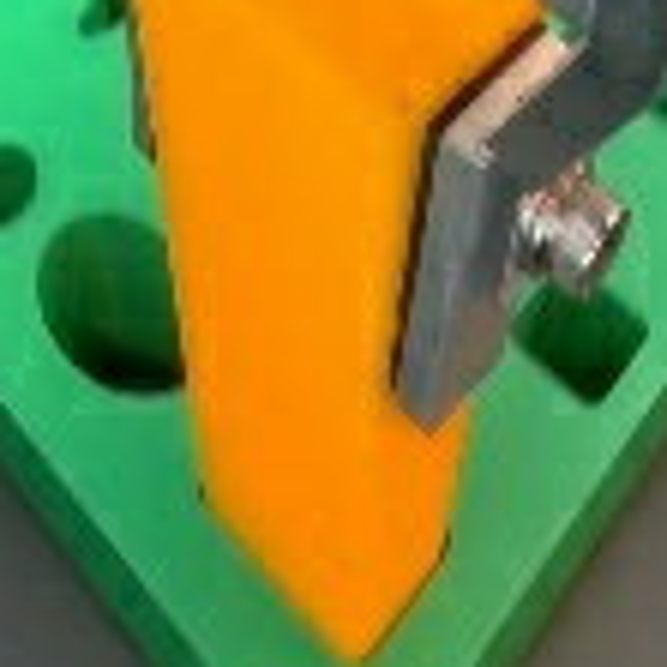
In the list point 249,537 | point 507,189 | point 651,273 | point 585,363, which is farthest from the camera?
point 585,363

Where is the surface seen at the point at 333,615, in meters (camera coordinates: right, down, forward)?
(0.000, 0.044, 0.193)

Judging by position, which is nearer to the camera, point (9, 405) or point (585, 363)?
point (9, 405)

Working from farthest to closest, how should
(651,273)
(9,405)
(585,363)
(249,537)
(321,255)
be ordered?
1. (585,363)
2. (651,273)
3. (9,405)
4. (249,537)
5. (321,255)

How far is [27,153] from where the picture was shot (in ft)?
0.902

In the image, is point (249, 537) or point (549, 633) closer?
point (249, 537)

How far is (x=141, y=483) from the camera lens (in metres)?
0.223

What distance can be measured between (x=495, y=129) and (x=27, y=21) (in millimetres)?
233

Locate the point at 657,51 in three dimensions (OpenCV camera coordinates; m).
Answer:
(0.033, -0.022, 0.102)

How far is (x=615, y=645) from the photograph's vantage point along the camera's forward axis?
0.848ft

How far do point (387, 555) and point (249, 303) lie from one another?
2.00 inches

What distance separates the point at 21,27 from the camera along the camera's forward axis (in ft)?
0.982

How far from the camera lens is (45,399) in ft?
0.767

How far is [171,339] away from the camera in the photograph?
290 mm

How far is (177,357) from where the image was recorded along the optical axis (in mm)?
295

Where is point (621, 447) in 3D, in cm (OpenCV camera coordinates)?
(6.8, 2.1, 23.0)

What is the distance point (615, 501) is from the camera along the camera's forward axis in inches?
10.16

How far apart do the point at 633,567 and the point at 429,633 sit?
89 mm

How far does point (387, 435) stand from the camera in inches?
5.95

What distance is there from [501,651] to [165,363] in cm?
12.7

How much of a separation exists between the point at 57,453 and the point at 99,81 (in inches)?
3.99

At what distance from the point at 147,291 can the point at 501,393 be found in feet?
0.353
